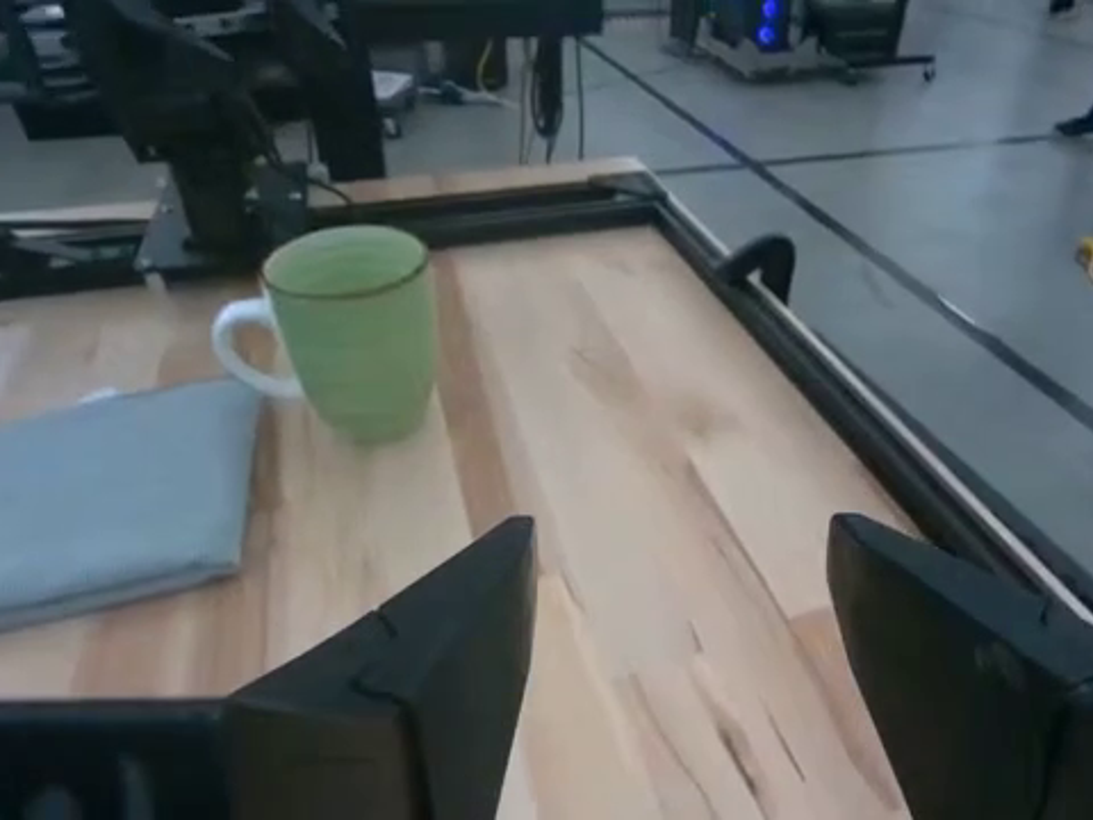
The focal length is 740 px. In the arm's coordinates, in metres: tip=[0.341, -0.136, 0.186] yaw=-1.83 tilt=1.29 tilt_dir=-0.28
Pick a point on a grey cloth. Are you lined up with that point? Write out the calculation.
Grey cloth: pixel (87, 515)
Where the gripper would land if lowered straight down: below the picture
Error right in the picture: about -0.255 m
Error up in the picture: about 0.182 m
Picture right, in the arm's axes = (cos(yaw), sin(yaw)) = (cos(-1.83), sin(-1.83)) = (-0.256, -0.967)
Picture up, in the arm's axes = (-sin(yaw), cos(yaw)) = (0.967, -0.256)
Move = error right * picture right + error up * picture up = -0.255 * (-0.256, -0.967) + 0.182 * (0.967, -0.256) = (0.241, 0.200) m
New position = tip + move = (0.341, -0.136) + (0.241, 0.200) = (0.582, 0.064) m
Length of the move = sqrt(0.241^2 + 0.200^2) = 0.313 m
Lined up (within 0.02 m)? 0.313 >= 0.02, so no
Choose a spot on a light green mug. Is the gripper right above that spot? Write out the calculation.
Light green mug: pixel (344, 306)
Where the gripper would land if lowered straight down: below the picture
Error right in the picture: about -0.136 m
Error up in the picture: about 0.247 m
Picture right, in the arm's axes = (cos(yaw), sin(yaw)) = (cos(-1.83), sin(-1.83)) = (-0.256, -0.967)
Picture up, in the arm's axes = (-sin(yaw), cos(yaw)) = (0.967, -0.256)
Move = error right * picture right + error up * picture up = -0.136 * (-0.256, -0.967) + 0.247 * (0.967, -0.256) = (0.274, 0.068) m
New position = tip + move = (0.341, -0.136) + (0.274, 0.068) = (0.615, -0.068) m
Length of the move = sqrt(0.274^2 + 0.068^2) = 0.282 m
Lined up (within 0.02 m)? 0.282 >= 0.02, so no
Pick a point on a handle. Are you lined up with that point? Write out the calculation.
Handle: pixel (249, 310)
Where the gripper would land if lowered straight down: below the picture
Error right in the picture: about -0.197 m
Error up in the picture: about 0.272 m
Picture right, in the arm's axes = (cos(yaw), sin(yaw)) = (cos(-1.83), sin(-1.83)) = (-0.256, -0.967)
Picture up, in the arm's axes = (-sin(yaw), cos(yaw)) = (0.967, -0.256)
Move = error right * picture right + error up * picture up = -0.197 * (-0.256, -0.967) + 0.272 * (0.967, -0.256) = (0.313, 0.121) m
New position = tip + move = (0.341, -0.136) + (0.313, 0.121) = (0.654, -0.015) m
Length of the move = sqrt(0.313^2 + 0.121^2) = 0.336 m
Lined up (within 0.02 m)? 0.336 >= 0.02, so no
